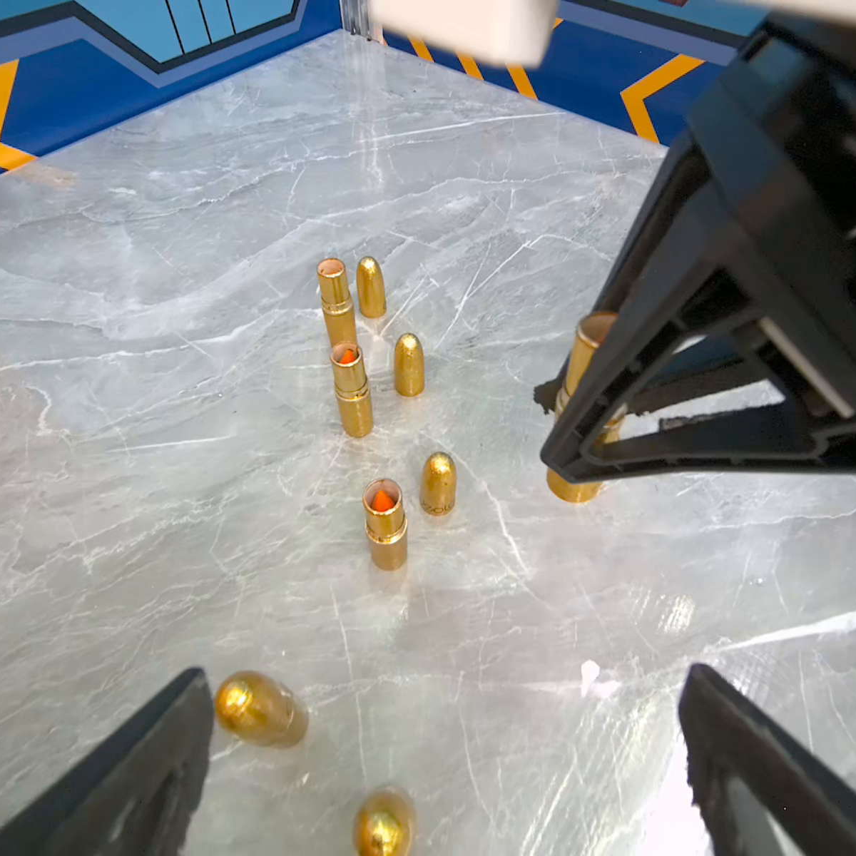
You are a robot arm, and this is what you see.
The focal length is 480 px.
In the gripper's forward direction, the gap from the tips to the bullet-shaped cap at [367, 274] measures 260 mm.
Seen from the hand camera, aiming at the bullet-shaped cap at [367, 274] calls for a shift up.
Counting only the direction the gripper points, the gold cap at [438, 471] is ahead of the jaw tips by 136 mm.
